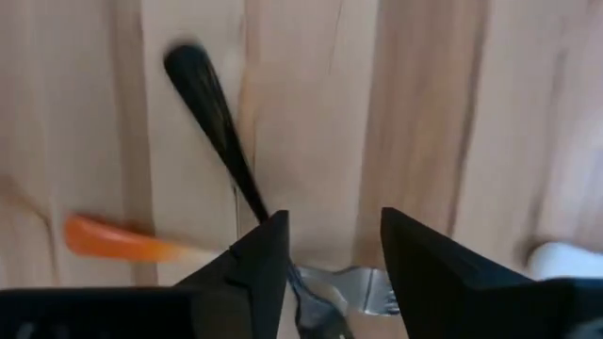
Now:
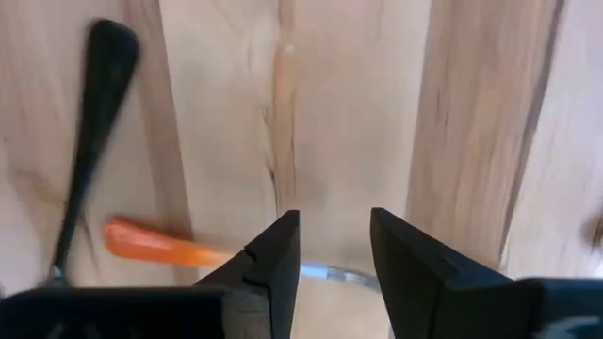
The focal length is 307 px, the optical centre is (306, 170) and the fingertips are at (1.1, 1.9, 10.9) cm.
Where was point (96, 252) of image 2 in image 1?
[56, 248]
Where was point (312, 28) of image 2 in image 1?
[274, 61]
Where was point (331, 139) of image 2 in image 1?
[291, 149]
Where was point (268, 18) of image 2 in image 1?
[237, 52]
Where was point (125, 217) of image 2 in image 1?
[88, 214]
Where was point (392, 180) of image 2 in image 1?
[346, 184]
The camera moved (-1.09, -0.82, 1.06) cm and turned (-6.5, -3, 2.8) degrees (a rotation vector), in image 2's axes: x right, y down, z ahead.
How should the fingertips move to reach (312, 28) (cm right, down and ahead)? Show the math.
Same point in image 1: (274, 61)
Lens distortion: small
With the camera's turn undone = (274, 61) rotated by (6.5, 3, -2.8) degrees = (283, 22)
Parallax in x = 283 - 312 = -29 px
Pixels from centre = 283 - 306 = -23 px
Depth = (focal length × move right - pixels from centre × move ahead) / parallax = (307 × (-1.09) - (-23) × 1.06) / (-29) = (-334.63 - (-24.38)) / (-29) = -310.25 / (-29) = 10.7 cm
Right of the camera = (x - centre x) × depth / focal length = (312 - 306) × 10.7 / 307 = 0.2 cm
Down from the camera = (y - centre y) × depth / focal length = (28 - 170) × 10.7 / 307 = -4.9 cm
From the fingertips = (right, down, depth) - fingertips = (0.2, -4.9, 10.7) - (1.1, 1.9, 10.9) = (-0.9, -6.8, -0.2) cm
Between the fingers? no
